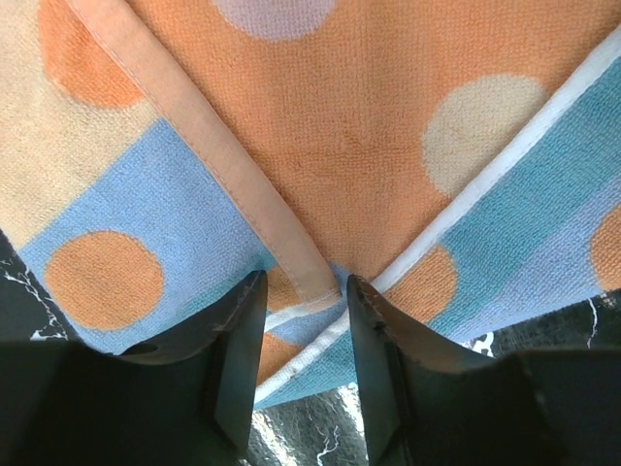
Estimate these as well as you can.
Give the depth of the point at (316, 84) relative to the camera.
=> about 127 mm
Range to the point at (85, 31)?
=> about 123 mm
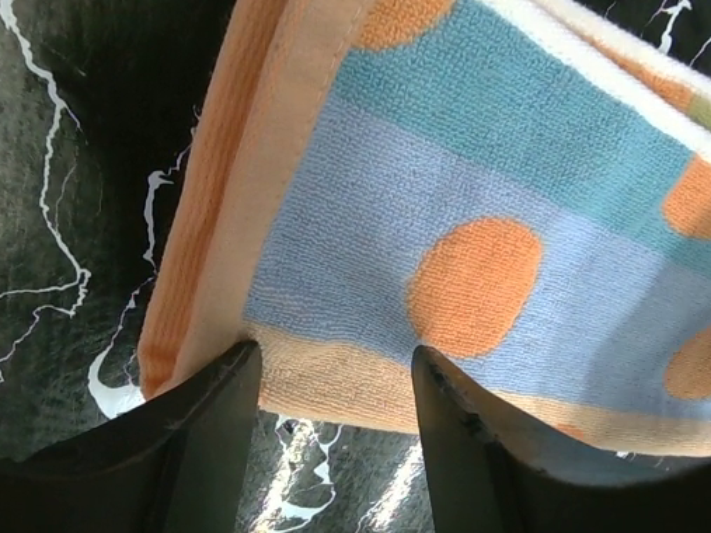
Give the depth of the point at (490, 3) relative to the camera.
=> about 120 mm
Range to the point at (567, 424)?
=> about 205 mm
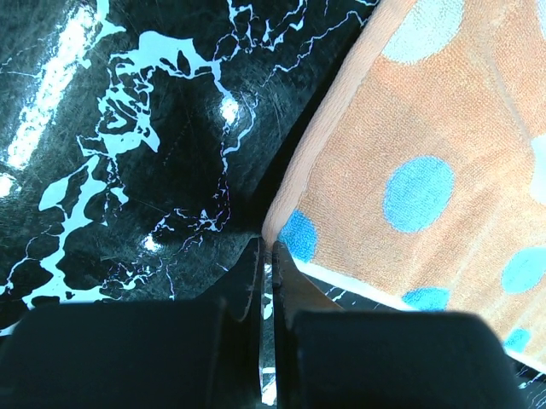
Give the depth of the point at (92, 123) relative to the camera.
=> about 119 mm
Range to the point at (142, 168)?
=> about 131 mm
